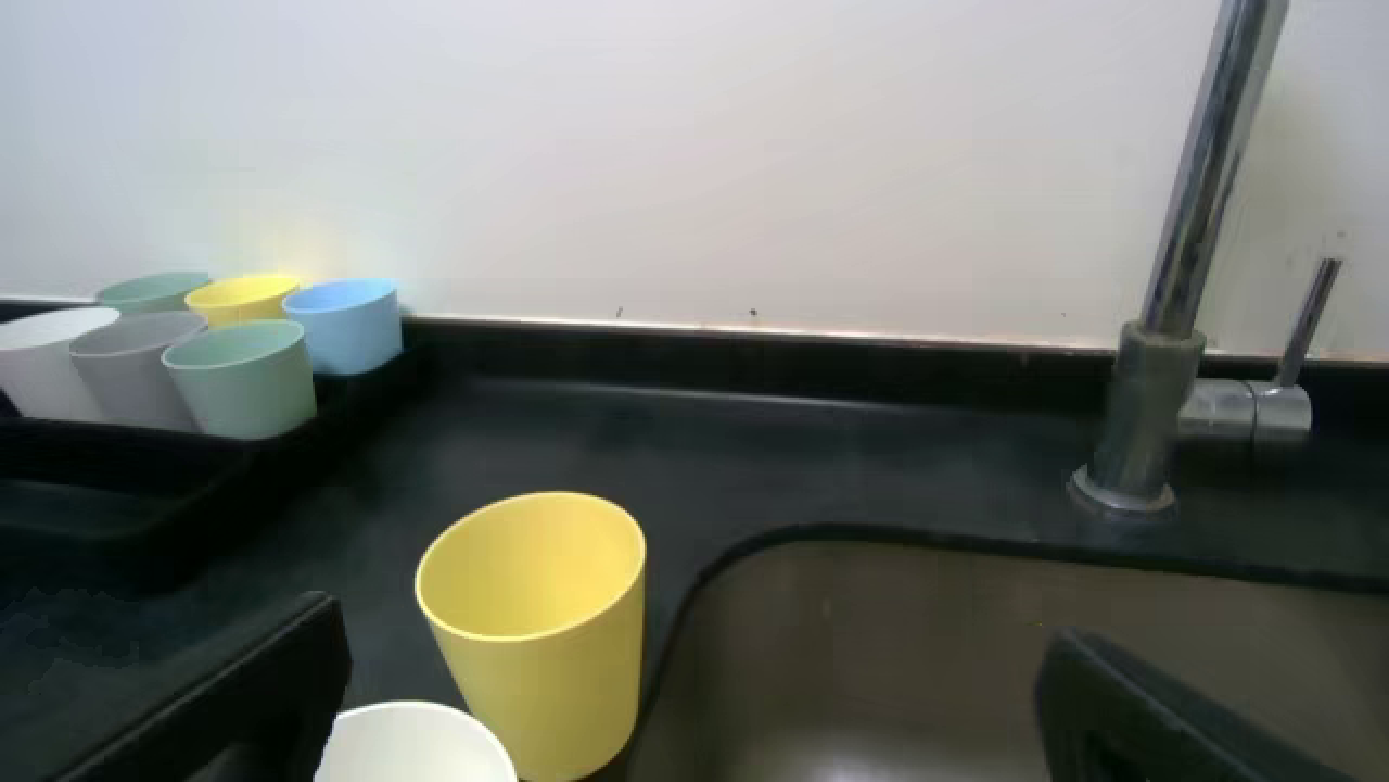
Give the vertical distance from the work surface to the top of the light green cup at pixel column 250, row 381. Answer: 0.080 meters
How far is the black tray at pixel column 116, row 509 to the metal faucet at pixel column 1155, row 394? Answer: 0.601 meters
